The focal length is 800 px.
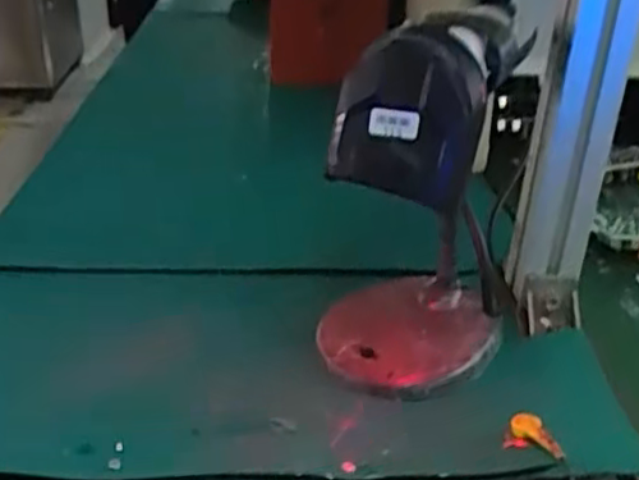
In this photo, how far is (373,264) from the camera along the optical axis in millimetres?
602

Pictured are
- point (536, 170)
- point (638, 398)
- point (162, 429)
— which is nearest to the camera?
point (162, 429)

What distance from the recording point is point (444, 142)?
1.272 ft

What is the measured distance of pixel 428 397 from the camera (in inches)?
19.10

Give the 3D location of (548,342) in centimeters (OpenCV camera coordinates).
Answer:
(15.3, 6.8, 53.8)

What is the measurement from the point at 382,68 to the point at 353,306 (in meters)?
0.21

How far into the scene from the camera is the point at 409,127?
1.320ft

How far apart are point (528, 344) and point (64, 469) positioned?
11.94 inches

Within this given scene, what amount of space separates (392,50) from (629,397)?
0.27 m

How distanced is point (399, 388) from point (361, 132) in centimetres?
16.5

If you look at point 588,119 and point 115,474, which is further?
point 588,119

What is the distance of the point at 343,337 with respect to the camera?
0.52m

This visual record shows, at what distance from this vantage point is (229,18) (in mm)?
1366

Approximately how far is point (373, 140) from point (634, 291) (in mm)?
317

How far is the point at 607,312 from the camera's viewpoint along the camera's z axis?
58.5 centimetres

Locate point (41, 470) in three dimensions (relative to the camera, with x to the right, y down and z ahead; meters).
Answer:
(-0.145, 0.120, 0.414)

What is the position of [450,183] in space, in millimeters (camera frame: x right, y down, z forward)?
(69, -30, 427)

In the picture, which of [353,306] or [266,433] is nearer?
[266,433]

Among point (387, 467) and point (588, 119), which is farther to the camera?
point (588, 119)

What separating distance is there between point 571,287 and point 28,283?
39.2cm

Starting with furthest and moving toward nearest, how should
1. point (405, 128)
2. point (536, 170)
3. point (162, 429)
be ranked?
point (536, 170) → point (162, 429) → point (405, 128)

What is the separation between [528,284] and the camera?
566mm

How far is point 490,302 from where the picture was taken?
1.719 ft
